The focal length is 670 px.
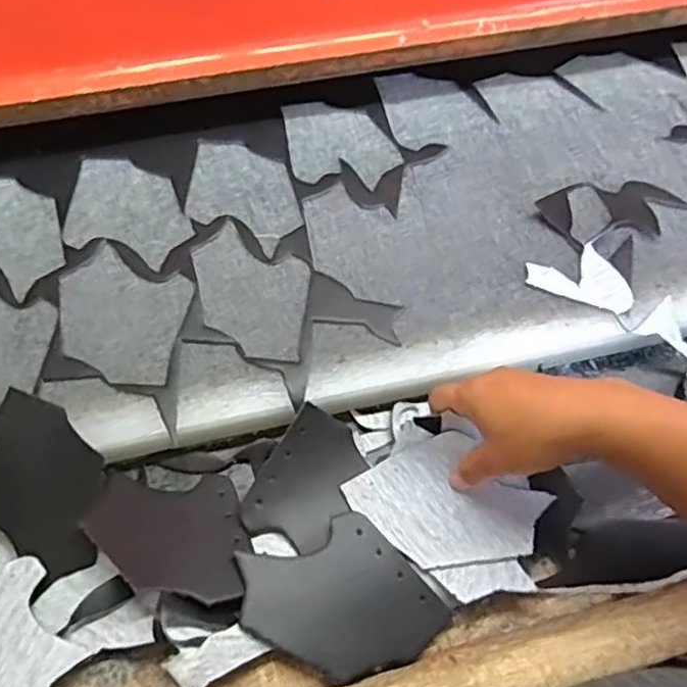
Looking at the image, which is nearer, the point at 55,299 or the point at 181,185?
the point at 55,299

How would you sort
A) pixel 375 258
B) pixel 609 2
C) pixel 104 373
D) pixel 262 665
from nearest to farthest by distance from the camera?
pixel 262 665
pixel 104 373
pixel 375 258
pixel 609 2

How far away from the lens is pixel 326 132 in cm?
65.2

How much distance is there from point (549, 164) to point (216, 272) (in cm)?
33.1

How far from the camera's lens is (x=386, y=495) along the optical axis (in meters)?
0.491

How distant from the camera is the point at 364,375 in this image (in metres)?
0.522

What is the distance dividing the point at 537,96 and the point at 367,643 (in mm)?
540

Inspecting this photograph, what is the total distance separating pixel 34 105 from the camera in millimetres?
577

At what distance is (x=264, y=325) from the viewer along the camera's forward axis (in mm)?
544

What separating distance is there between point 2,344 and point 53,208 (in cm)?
13.7

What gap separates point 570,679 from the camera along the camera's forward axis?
1.325 feet

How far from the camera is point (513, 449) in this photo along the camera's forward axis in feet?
1.398

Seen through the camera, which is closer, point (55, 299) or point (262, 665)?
point (262, 665)

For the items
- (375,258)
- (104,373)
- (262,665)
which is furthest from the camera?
(375,258)

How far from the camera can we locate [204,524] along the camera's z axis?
483mm

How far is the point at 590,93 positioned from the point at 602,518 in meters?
0.445

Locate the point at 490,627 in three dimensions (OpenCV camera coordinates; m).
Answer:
(0.098, 0.189, 0.450)

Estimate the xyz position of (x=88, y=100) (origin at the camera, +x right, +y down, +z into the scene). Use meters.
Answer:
(-0.222, -0.211, 0.581)

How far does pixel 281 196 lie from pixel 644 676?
1.489ft

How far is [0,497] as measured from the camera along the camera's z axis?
478 millimetres

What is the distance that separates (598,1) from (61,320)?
0.574m

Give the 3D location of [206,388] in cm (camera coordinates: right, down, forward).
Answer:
(-10.5, 3.4, 51.5)
